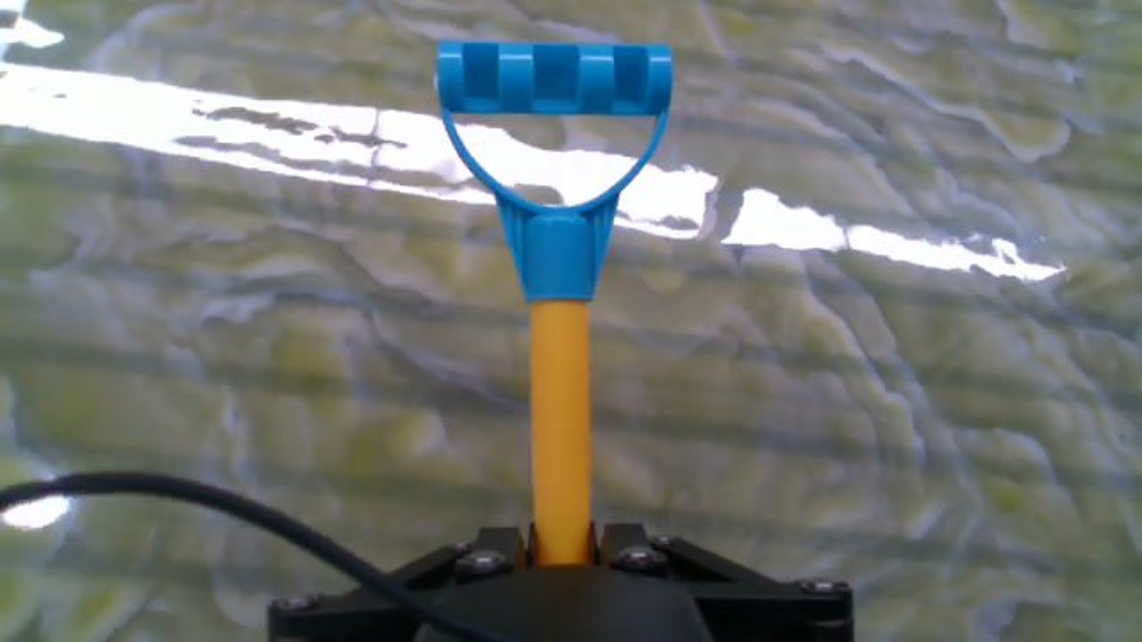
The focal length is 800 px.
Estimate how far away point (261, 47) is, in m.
0.40
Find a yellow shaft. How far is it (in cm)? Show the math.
Pixel: (561, 345)
Edge pixels: (532, 433), (589, 433)
Apparent size = 589 - 532 = 57 px
Physical size ≈ 1.1 cm
Depth = focal length * physical size / apparent size = 800 * 1.1 / 57 = 15.4 cm
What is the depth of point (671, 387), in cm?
36.1
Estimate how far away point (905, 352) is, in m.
0.38
